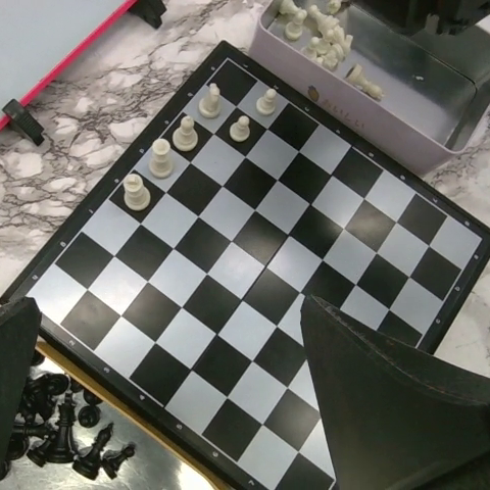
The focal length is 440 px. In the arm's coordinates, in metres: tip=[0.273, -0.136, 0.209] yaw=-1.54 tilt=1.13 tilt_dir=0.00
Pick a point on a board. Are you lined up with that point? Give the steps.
Board: at (286, 216)
Where the gripper would land if lowered straight down: (161, 337)
Gap right in the picture ~ 0.096 m
Gap up in the picture ~ 0.093 m
Picture right, in the arm's axes = (cos(yaw), sin(yaw)) = (cos(-1.54), sin(-1.54)) = (0.031, -1.000)
Picture up, in the arm's axes = (-sin(yaw), cos(yaw)) = (1.000, 0.031)
Move = gap right * picture right + gap up * picture up = 0.096 * (0.031, -1.000) + 0.093 * (1.000, 0.031) = (0.096, -0.093) m
Target = tip + move = (0.273, -0.136) + (0.096, -0.093) = (0.369, -0.229) m
Distance to move = sqrt(0.096**2 + (-0.093)**2) = 0.134 m
Lined up (within 0.02 m)? 0.134 >= 0.02, so no
